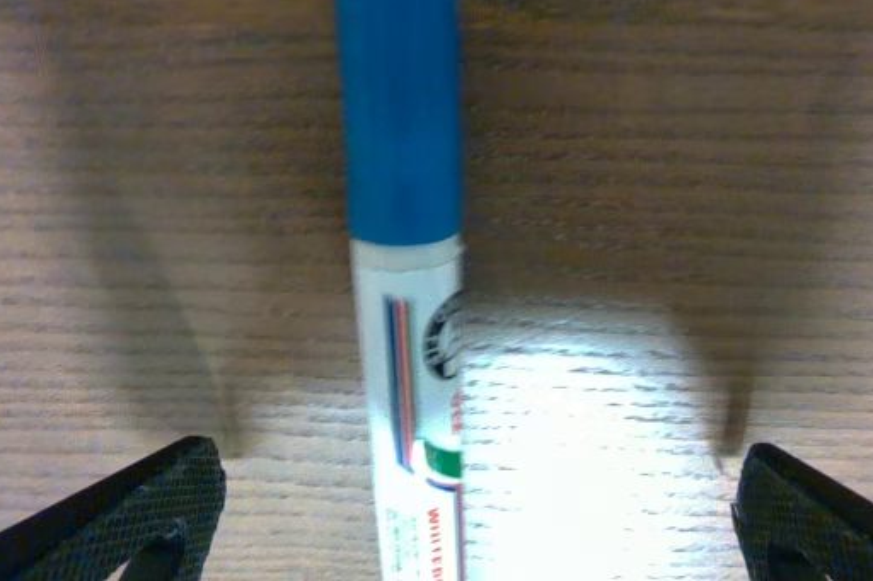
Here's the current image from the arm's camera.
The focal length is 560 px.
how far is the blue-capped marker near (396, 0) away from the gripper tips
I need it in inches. The gap is 2.9 in.
